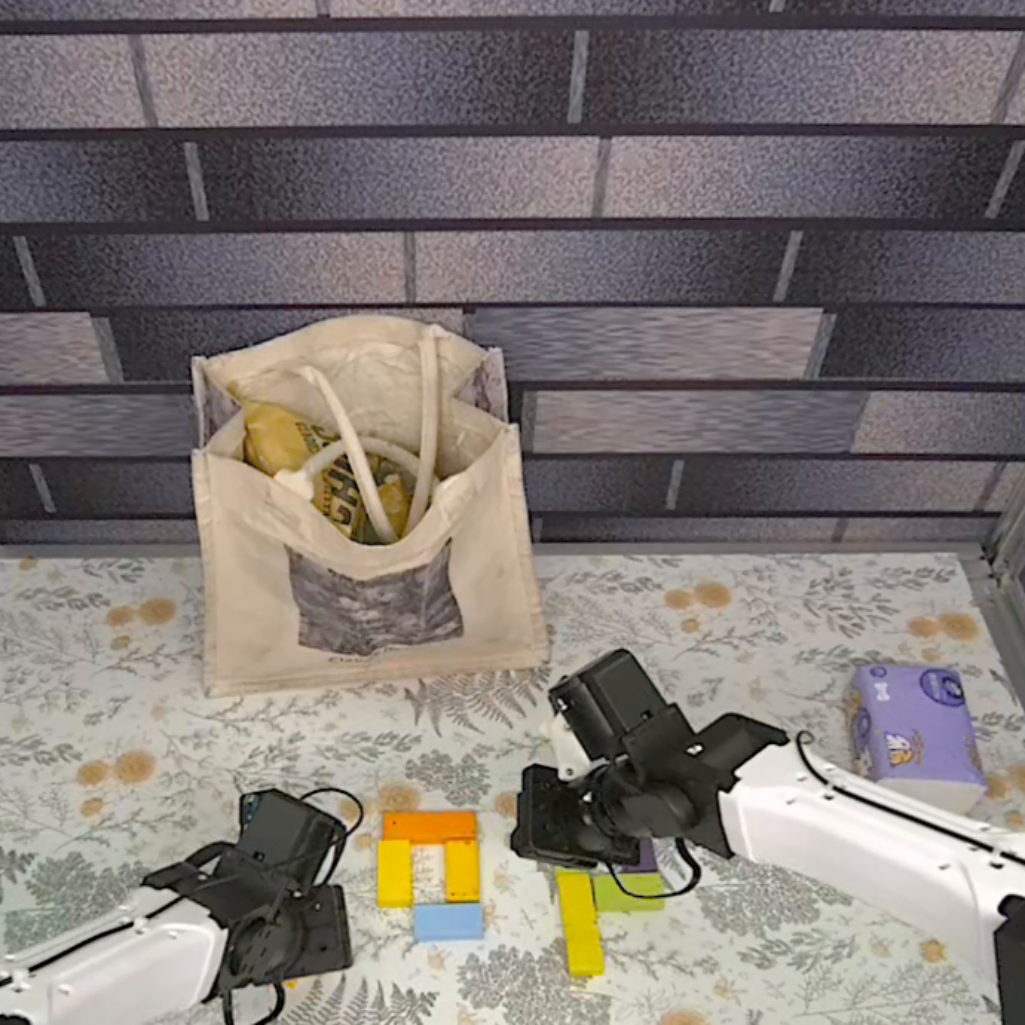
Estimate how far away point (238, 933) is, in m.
0.656
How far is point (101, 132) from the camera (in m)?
0.906
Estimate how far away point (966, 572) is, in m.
1.224
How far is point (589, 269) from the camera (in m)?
1.017
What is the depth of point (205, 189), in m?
0.952
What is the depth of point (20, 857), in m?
0.985
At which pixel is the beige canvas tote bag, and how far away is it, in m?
(364, 495), 0.974 m
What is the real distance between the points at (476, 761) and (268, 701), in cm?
22.4
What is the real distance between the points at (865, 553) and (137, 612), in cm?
83.1
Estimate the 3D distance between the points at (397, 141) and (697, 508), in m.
0.536
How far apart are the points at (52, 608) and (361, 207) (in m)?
0.546
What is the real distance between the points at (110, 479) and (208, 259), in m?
0.306
